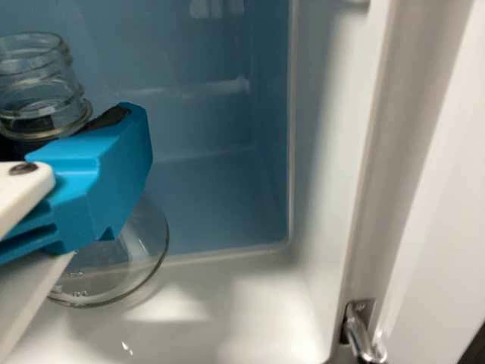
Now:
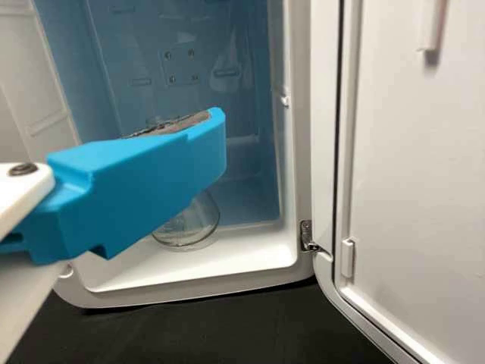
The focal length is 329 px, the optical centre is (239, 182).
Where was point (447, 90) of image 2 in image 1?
out of view
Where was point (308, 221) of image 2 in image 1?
[365, 301]
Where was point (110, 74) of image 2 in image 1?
out of view
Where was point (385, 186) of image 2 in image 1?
out of view
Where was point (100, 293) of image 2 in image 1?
out of view
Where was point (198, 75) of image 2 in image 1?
out of view
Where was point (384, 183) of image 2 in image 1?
out of view
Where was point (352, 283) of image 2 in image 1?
out of view
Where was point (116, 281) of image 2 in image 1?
out of view
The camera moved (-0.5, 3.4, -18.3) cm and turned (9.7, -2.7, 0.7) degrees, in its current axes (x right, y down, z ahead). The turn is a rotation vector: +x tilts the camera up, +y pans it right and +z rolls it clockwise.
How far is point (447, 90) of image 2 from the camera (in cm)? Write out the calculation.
Match in image 1: out of view, so can't triangulate
Depth by eye ≈ 16.5 cm
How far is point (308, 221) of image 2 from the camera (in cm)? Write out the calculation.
Match in image 1: (365, 301)
Lens distortion: small
With the camera's turn undone = (365, 301) rotated by (-9.7, 2.7, -0.7) degrees = (396, 370)
Disparity in y = 370 − 221 = 149 px
Pixels from centre = 370 − 182 = 188 px
Depth = (focal length × move down − pixels from centre × move ahead) ÷ disparity = (329 × 3.4 − 188 × (-18.3)) ÷ 149 = (1118.6 − (-3440.4)) ÷ 149 = 4559 ÷ 149 = 30.6 cm
